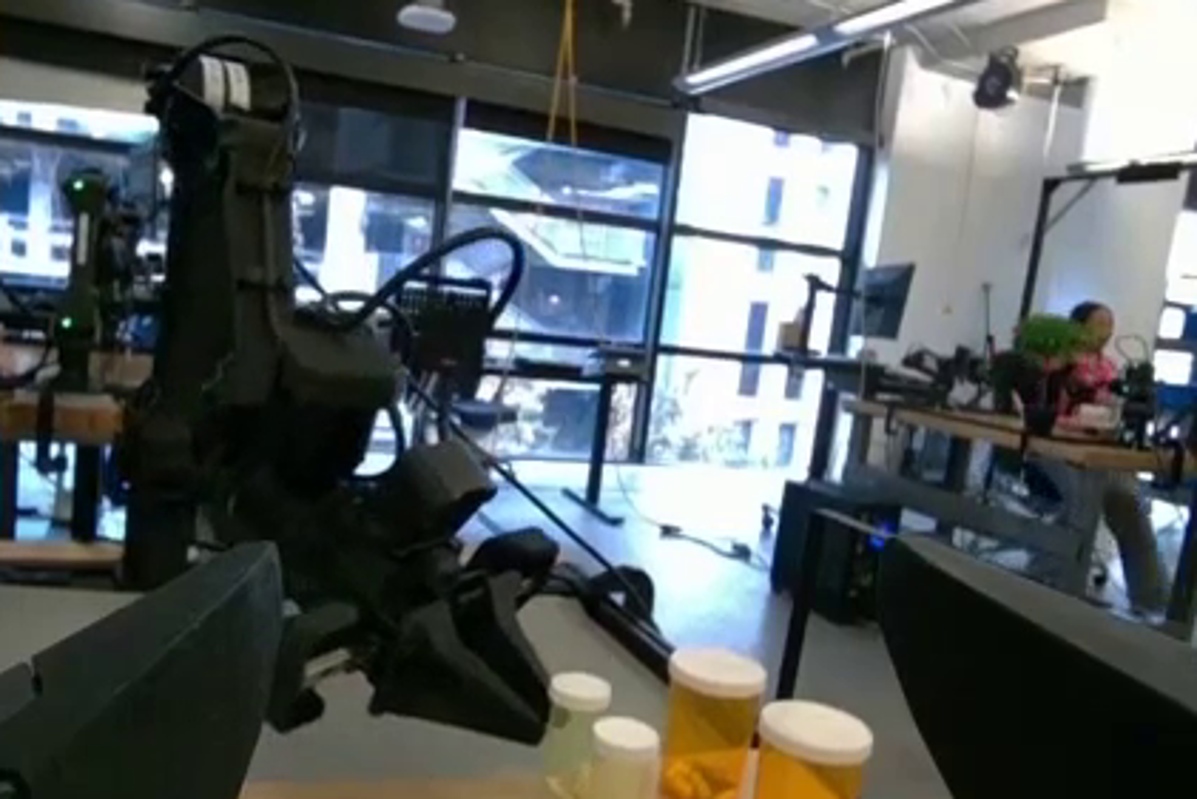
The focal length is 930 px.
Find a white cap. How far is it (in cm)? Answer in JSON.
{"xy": [820, 735], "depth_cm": 37.9}
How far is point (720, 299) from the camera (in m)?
4.008
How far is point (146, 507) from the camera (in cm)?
67.3
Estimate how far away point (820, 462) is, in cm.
368.3
